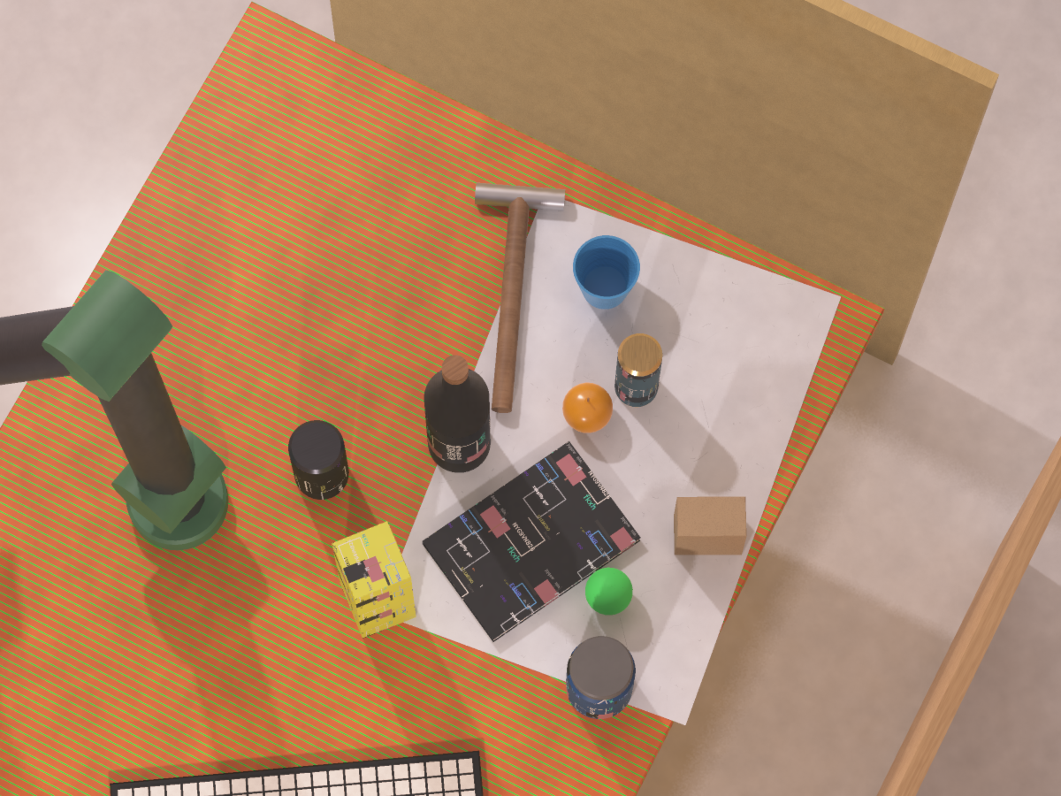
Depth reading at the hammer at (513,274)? 13.3 ft
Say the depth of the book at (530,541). 13.0 ft
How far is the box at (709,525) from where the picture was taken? 12.8 ft
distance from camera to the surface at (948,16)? 16.4 ft
